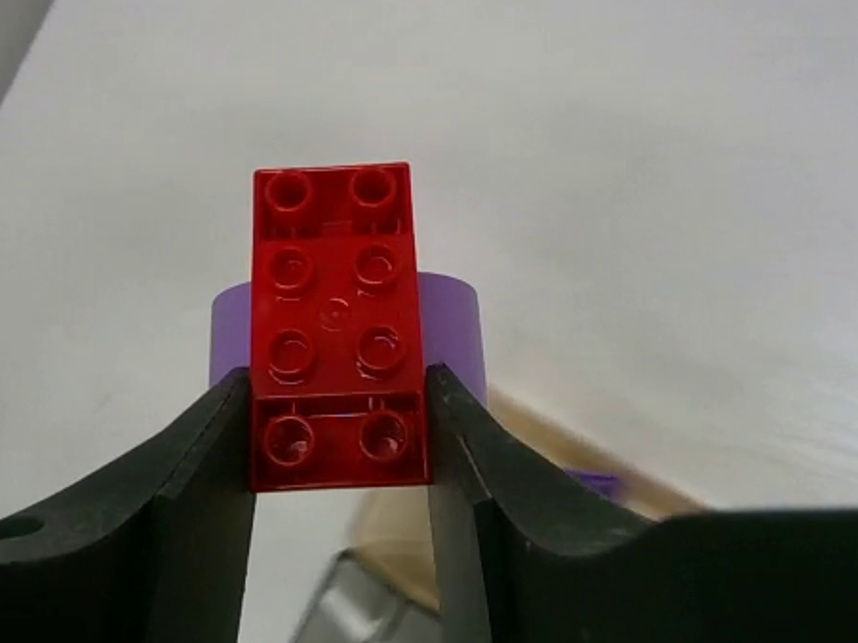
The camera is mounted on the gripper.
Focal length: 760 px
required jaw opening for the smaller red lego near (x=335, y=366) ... 30 mm.
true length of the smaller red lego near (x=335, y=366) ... 59 mm.
